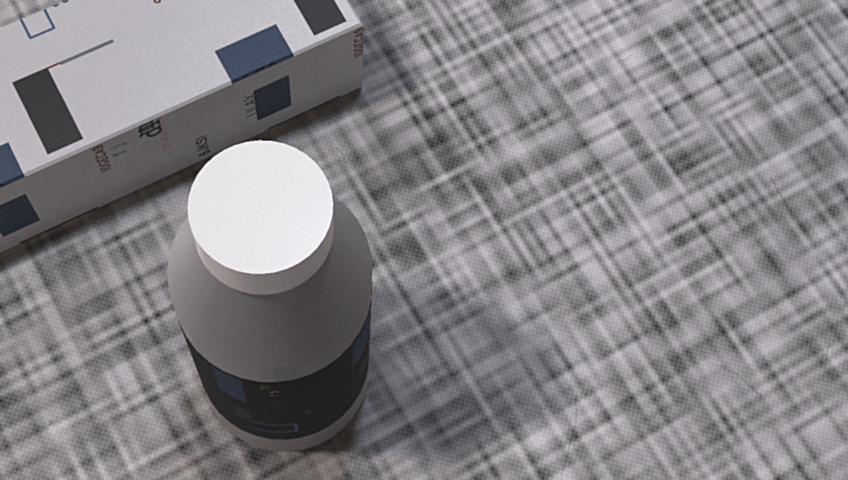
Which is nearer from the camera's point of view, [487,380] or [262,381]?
[262,381]

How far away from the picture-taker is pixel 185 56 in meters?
0.390

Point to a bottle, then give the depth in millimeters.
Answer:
(273, 296), 293 millimeters

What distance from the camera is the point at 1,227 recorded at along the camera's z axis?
15.48 inches

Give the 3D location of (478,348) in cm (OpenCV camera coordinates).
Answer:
(1.6, 3.2, 40.4)

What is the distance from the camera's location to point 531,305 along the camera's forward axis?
1.344 feet

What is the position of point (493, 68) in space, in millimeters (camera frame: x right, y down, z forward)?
(22, -55, 439)

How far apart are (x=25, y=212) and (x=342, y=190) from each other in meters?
0.094

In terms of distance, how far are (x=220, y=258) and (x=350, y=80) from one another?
15.7cm

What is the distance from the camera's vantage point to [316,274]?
0.296 meters

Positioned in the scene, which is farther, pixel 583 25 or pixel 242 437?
pixel 583 25

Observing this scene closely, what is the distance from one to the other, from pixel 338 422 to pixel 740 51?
18.1 centimetres

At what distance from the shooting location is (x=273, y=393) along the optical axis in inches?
13.01

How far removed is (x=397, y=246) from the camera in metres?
0.414

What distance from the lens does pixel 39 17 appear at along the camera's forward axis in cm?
39.2

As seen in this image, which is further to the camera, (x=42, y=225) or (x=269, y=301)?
(x=42, y=225)

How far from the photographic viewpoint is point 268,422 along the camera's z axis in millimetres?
358

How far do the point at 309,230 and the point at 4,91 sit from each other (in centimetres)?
14.4
